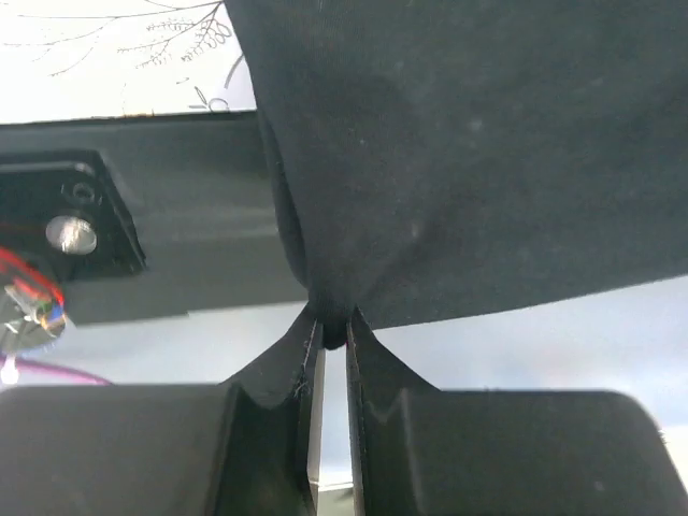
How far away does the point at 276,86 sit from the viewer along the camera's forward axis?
0.520 ft

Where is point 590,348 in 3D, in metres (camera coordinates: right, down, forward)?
(0.204, 0.069, 0.333)

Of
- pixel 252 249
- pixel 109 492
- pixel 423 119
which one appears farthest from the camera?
pixel 252 249

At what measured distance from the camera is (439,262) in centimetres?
21.4

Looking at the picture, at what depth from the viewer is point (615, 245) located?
222mm

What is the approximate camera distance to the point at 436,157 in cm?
18.8

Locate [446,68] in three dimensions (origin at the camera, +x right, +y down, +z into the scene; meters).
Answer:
(0.043, -0.075, 0.163)

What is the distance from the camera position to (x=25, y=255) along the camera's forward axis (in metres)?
0.200

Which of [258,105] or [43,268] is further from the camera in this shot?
[43,268]

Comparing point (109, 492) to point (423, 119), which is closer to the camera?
point (109, 492)

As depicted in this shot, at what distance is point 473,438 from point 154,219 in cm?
19.6

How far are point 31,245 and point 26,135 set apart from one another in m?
0.057

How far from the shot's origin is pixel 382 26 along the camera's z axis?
0.147m

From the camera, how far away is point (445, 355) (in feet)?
1.038

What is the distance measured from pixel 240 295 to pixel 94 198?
9.5 centimetres

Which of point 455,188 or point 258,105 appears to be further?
point 455,188

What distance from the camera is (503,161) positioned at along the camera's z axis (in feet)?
0.642

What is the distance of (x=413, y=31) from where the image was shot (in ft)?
0.494

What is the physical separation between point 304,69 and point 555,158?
0.124 m

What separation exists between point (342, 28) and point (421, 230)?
95mm

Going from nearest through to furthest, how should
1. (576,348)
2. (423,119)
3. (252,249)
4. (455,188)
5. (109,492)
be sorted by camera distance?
1. (109,492)
2. (423,119)
3. (455,188)
4. (252,249)
5. (576,348)

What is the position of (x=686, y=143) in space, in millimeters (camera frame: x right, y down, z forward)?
(162, -55, 192)

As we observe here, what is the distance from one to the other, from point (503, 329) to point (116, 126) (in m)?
0.273
